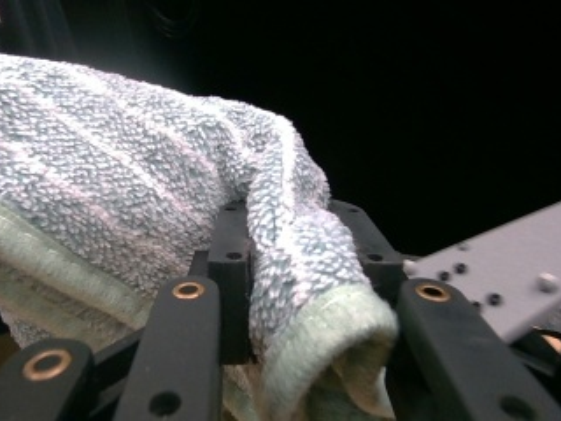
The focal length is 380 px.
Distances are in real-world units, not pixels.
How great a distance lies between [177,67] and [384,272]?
139.1 cm

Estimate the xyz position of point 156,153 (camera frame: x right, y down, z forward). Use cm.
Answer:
(-3.4, -1.6, 10.3)

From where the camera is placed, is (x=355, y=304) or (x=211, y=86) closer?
(x=355, y=304)

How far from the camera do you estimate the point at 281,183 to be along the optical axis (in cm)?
9.2

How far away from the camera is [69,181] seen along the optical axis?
0.090 m

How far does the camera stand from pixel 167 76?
1.351 metres

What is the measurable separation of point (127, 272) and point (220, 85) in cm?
123.3

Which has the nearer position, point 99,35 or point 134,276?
point 134,276

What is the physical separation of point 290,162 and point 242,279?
0.035m

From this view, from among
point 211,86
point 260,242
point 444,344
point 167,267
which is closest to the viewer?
point 444,344

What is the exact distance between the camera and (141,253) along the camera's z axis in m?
0.097

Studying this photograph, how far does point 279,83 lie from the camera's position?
1107 mm

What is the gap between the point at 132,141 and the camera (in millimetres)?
101

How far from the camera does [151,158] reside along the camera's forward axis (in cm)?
10.2

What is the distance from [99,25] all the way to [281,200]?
57.70 inches

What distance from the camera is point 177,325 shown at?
61mm

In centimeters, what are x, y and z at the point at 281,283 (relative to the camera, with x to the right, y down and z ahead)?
(0.0, 1.4, 7.2)

